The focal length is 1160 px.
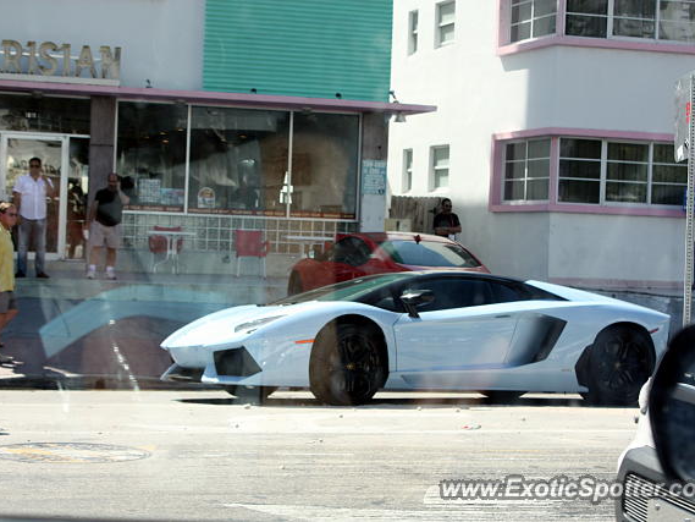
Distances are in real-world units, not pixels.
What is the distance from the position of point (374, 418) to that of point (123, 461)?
8.53 ft

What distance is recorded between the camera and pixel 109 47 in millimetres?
19208

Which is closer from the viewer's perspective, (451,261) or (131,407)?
(131,407)

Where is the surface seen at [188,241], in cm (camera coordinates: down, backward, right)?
(-35, -2049, -281)

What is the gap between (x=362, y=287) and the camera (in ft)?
33.0

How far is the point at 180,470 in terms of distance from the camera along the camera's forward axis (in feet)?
20.7

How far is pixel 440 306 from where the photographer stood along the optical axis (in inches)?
394

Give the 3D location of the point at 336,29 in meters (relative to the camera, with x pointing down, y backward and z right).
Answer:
(-4.07, -20.47, -0.19)

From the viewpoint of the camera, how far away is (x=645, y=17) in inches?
839

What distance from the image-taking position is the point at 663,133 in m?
21.4

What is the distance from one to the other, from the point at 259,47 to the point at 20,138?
4403 millimetres

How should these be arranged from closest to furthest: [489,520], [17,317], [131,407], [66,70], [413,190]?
[489,520] < [131,407] < [17,317] < [66,70] < [413,190]

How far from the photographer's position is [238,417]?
8709 mm

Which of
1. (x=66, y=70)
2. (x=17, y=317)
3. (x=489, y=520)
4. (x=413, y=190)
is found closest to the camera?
(x=489, y=520)

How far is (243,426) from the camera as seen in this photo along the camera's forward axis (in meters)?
8.16

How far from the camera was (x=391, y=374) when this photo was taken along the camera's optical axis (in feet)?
31.3

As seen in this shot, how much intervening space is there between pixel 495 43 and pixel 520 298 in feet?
43.1

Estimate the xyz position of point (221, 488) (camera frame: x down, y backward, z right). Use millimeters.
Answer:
(1141, -5823, -632)

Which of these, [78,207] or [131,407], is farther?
[78,207]

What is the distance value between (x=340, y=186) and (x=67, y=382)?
409 inches

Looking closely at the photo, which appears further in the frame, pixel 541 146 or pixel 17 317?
pixel 541 146

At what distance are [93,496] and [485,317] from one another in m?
5.01

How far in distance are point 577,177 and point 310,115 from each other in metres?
5.06
